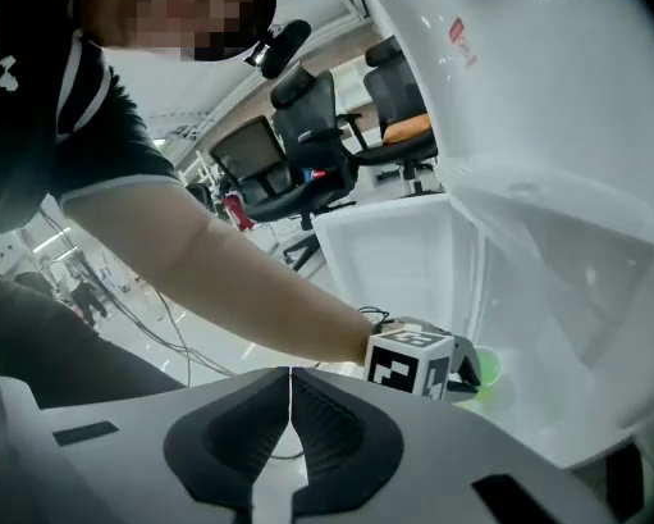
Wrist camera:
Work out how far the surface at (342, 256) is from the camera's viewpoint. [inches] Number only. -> 17.1
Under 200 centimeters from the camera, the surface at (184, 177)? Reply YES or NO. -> NO
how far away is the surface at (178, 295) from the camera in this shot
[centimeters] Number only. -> 15.5
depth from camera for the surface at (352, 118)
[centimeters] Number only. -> 103.3
